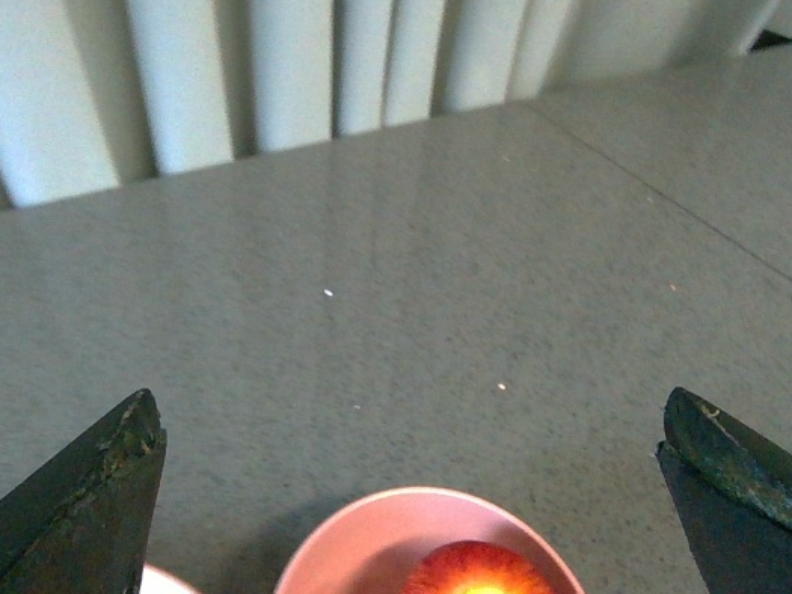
The alignment correction needed for the bowl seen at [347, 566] in the gripper's own frame is 0.3 inches left and 7.1 inches down.
Straight-line range from the fingertips to the apple: 7.0 inches.
For the fingertips to be even with the bowl, the arm must advance 3.5 inches.
